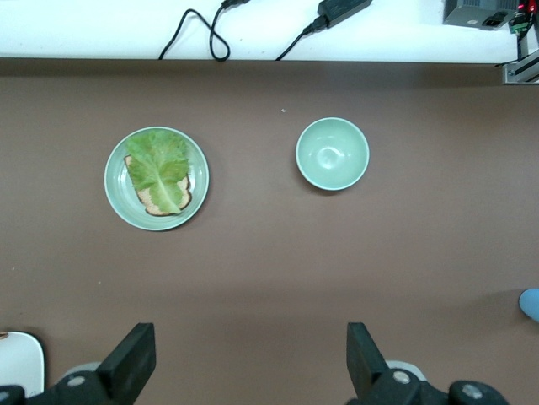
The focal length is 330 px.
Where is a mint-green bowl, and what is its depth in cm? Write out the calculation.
Position in the image: (333, 153)
Opposite edges: (295, 154), (369, 154)
Size in the image = 369 - 295 = 74 px
Real size ≈ 13.9 cm
Depth = focal length * real size / size in the image = 330 * 13.9 / 74 = 62.0 cm
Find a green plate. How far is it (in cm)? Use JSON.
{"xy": [115, 186], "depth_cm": 63.2}
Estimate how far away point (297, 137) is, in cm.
65.6
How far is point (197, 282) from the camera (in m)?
0.639
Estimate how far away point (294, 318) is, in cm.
63.7
